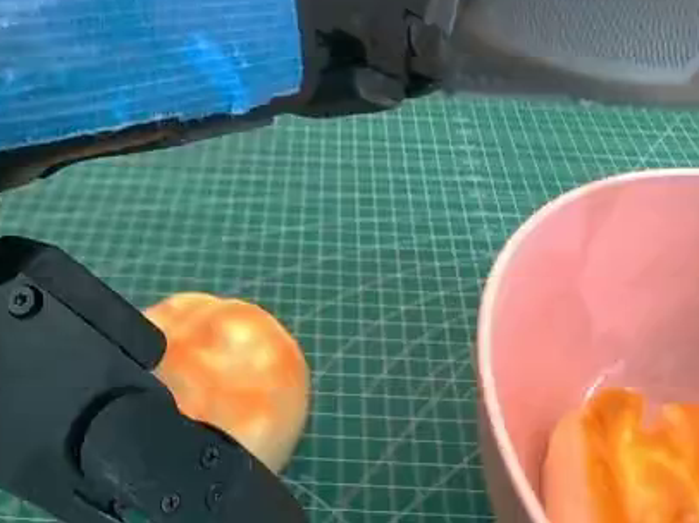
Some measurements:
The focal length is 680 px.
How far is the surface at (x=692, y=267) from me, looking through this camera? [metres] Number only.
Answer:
0.269
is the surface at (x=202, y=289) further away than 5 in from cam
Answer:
Yes.
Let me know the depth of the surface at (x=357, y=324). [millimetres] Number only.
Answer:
309
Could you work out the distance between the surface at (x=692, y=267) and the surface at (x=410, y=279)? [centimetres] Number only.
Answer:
12.1
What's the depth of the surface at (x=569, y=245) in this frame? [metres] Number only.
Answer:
0.244
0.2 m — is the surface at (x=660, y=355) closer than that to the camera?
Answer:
No.
